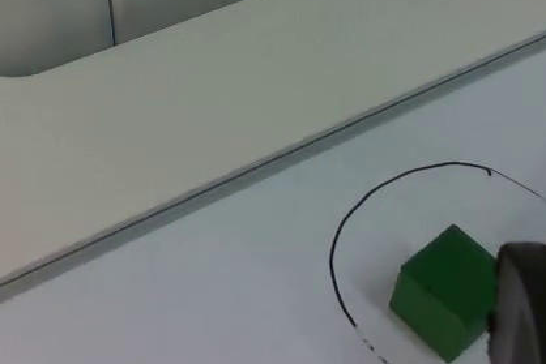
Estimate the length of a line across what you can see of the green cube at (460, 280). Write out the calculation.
Physical size ≈ 6.6 cm
Opposite edges: (413, 329), (487, 252)
Size in the image = sqrt((487 - 413)^2 + (329 - 252)^2) = 107 px
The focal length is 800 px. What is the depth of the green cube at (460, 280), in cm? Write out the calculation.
Distance from the camera = focal length * physical size / size in the image = 800 * 6.6 / 107 = 49.3 cm
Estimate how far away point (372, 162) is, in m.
0.59
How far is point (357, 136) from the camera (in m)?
0.61
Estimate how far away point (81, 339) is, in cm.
49.1
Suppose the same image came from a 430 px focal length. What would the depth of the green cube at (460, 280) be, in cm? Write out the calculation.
Distance from the camera = focal length * physical size / size in the image = 430 * 6.6 / 107 = 26.5 cm
